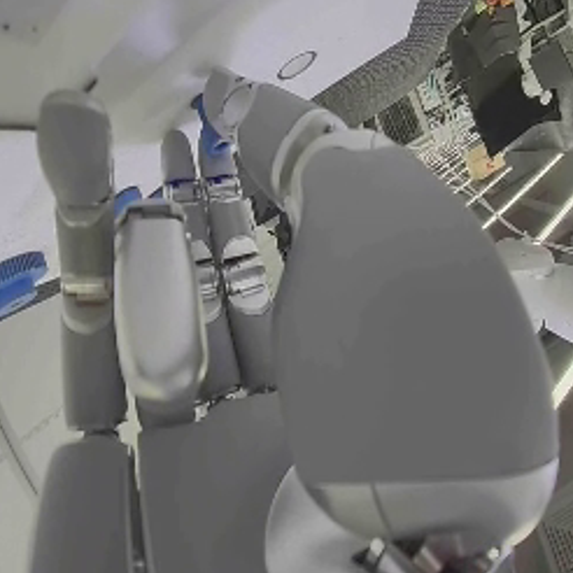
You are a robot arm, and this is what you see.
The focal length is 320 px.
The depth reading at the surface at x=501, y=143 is 79 inches.
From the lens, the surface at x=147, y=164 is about 6 inches away.
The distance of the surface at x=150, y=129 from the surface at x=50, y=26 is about 3 inches.
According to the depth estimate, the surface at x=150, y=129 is 5 inches from the camera.
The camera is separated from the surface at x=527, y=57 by 56 inches.
